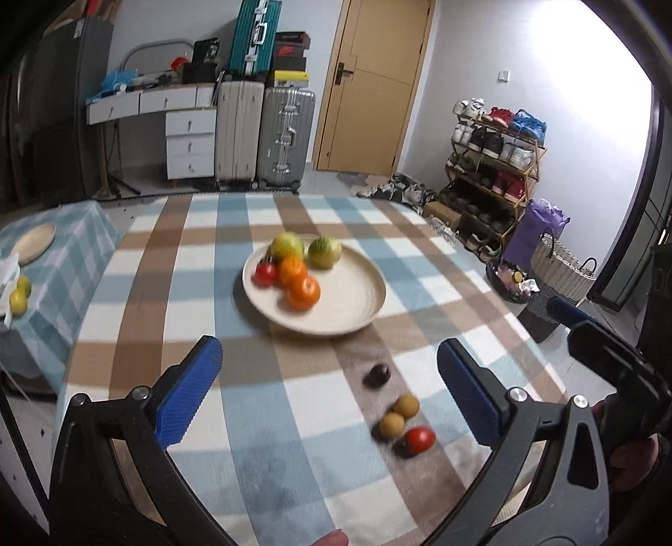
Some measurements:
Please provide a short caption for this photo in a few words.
Robot grippers at a checked dining table
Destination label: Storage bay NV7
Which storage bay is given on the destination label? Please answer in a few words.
Storage bay NV7
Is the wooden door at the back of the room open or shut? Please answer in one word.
Shut
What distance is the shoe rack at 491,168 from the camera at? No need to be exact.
~57 inches
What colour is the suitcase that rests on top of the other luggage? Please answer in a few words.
Teal
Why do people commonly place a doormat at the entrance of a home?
A doormat allows people to wipe dirt and moisture from their shoes before they enter.
